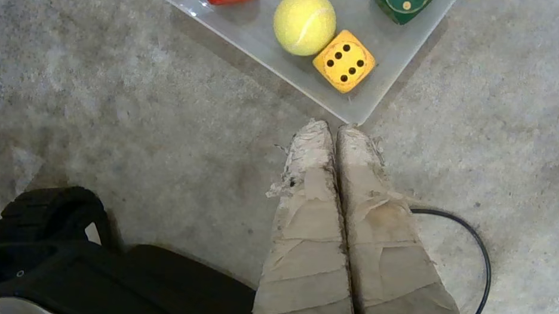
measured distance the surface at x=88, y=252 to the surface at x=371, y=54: 348 millimeters
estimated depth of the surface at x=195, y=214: 507 millimeters
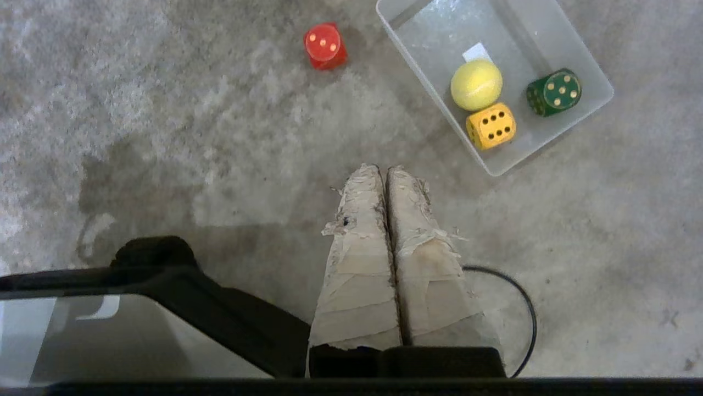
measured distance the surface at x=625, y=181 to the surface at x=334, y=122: 438 millimeters
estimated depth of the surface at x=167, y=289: 331 millimeters
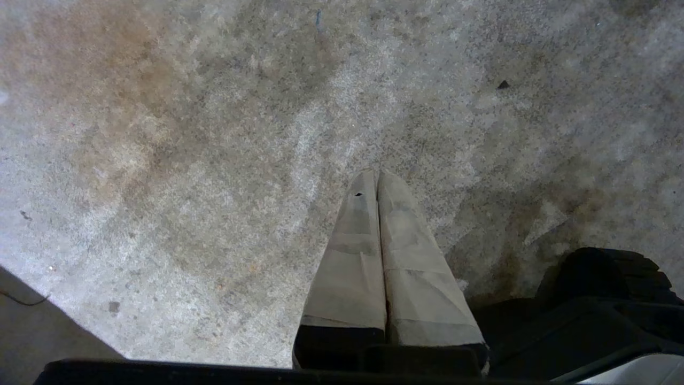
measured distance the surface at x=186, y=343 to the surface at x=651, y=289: 646 millimeters
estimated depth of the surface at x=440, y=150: 465 millimeters
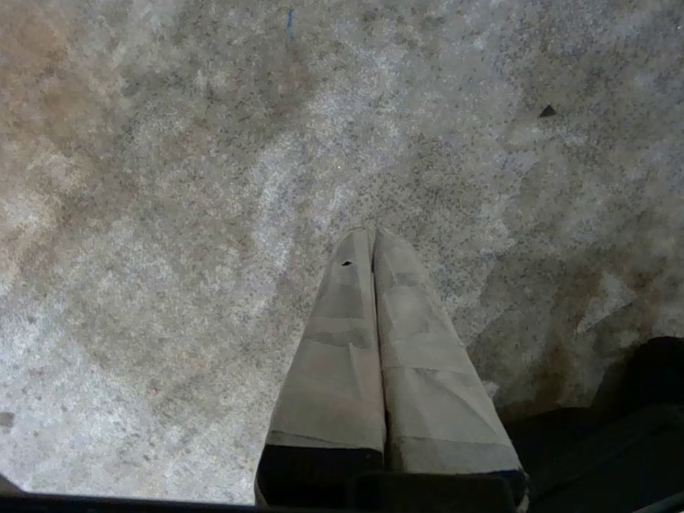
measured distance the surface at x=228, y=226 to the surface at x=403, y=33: 245 millimeters
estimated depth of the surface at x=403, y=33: 438 millimeters
